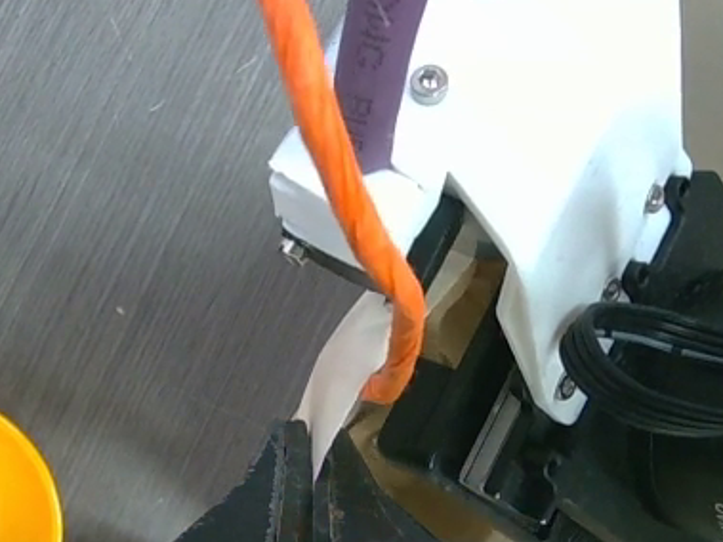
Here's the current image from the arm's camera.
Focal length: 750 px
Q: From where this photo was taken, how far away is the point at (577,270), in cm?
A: ~13.5 cm.
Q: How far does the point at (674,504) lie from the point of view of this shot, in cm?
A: ~14.5 cm.
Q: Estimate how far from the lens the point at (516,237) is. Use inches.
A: ~4.8 in.
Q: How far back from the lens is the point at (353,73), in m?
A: ~0.104 m.
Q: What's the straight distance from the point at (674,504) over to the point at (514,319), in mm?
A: ~52 mm.
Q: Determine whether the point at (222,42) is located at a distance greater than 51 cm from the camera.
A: No.
